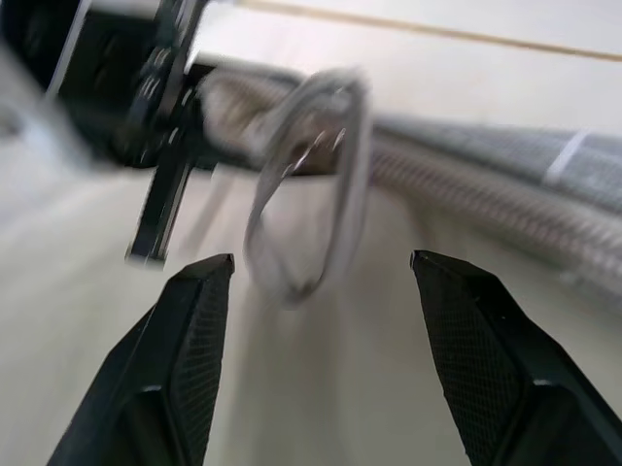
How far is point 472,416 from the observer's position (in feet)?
0.23

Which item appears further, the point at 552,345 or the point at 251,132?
the point at 251,132

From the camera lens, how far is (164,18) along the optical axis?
0.11m

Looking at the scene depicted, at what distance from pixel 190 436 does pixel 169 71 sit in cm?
9.9

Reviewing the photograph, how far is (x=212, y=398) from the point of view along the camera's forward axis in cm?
7.8

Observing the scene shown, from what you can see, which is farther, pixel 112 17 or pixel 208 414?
pixel 112 17

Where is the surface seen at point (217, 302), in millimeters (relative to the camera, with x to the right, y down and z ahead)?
(-20, 16, 86)

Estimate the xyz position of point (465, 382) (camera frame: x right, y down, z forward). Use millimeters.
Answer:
(31, 30, 74)

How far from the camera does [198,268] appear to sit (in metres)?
0.09

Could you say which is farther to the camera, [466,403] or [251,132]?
[251,132]

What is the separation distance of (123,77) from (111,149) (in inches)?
1.40

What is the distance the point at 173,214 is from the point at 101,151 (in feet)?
0.11

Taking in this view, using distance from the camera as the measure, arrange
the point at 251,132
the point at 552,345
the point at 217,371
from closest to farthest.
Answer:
1. the point at 552,345
2. the point at 217,371
3. the point at 251,132

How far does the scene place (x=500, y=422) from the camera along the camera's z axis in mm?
62

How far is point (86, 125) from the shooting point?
116mm

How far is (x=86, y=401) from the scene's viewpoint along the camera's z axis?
2.30 inches

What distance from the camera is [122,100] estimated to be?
0.11 meters

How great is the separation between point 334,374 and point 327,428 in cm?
1.7

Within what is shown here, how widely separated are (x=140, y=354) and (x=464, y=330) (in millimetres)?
58

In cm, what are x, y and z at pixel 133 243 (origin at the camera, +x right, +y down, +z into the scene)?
(-6.1, 0.5, 13.6)

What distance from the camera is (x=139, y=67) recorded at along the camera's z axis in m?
0.11

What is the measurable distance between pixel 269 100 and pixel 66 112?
0.06 m

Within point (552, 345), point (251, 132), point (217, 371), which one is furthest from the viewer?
point (251, 132)
